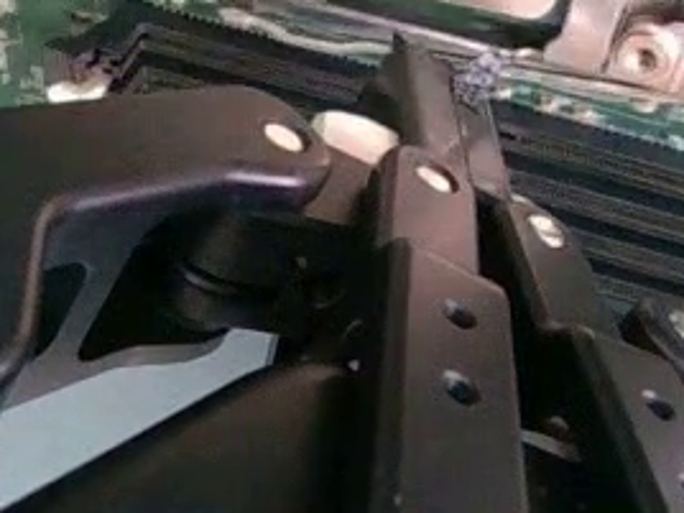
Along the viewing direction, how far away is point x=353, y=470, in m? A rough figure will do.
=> 0.08 m
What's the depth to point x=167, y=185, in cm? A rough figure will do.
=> 10 cm
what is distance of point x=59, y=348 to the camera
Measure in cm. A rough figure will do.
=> 10 cm
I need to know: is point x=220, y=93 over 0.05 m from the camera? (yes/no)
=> Yes
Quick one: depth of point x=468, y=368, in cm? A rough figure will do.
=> 9 cm
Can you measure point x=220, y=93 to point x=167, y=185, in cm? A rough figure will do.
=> 2 cm
